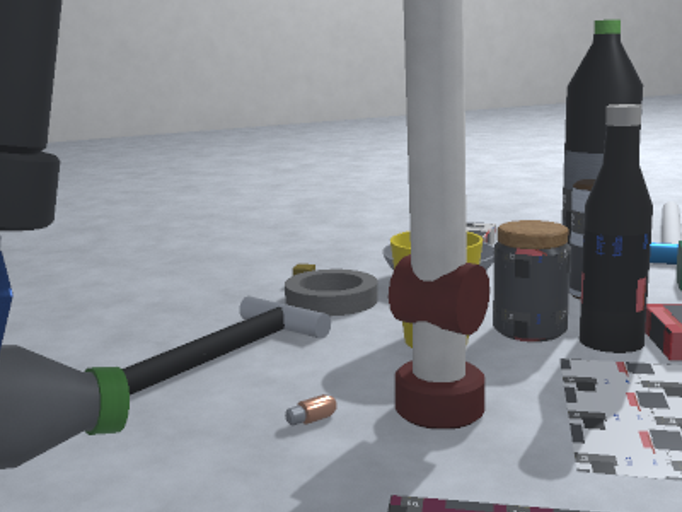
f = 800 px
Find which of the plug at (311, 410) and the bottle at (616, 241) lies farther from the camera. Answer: The bottle
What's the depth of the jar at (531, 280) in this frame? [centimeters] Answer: 79.9cm
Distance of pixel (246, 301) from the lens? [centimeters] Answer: 89.4cm
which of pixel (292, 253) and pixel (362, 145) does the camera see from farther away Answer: Pixel (362, 145)
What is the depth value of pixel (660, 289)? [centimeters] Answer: 97.6cm
